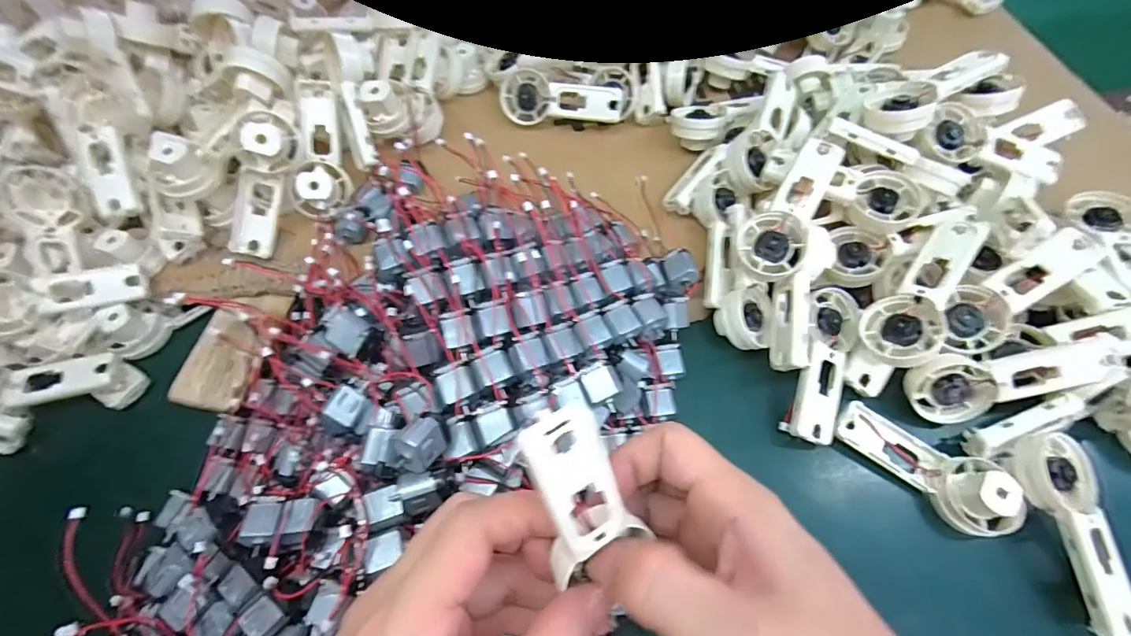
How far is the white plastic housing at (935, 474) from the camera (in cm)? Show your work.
Opposite edges: (835, 431), (1026, 518)
Actual size ~ 11.6 cm
Apparent size = sqrt((1026 - 835)**2 + (518 - 431)**2) = 210 px
Focal length ~ 490 px
Depth = focal length * actual size / apparent size = 490 * 11.6 / 210 = 27.1 cm
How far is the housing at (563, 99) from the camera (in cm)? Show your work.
Opposite edges: (499, 97), (627, 97)
Actual size ~ 10.2 cm
Apparent size = 627 - 499 = 128 px
Depth = focal length * actual size / apparent size = 490 * 10.2 / 128 = 39.0 cm
